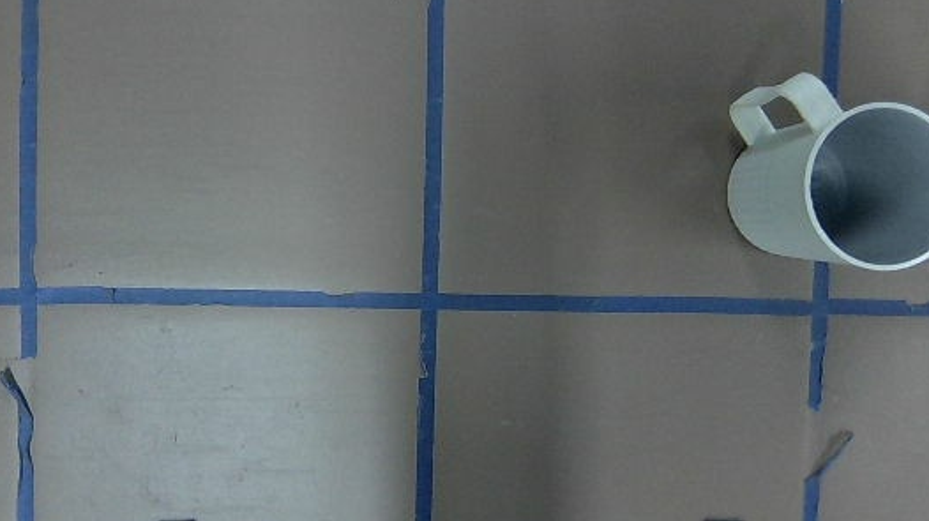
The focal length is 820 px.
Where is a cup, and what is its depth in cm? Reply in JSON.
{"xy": [827, 182], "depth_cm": 50.0}
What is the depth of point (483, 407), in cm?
49.9
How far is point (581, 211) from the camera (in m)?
0.497
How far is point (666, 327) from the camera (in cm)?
50.1
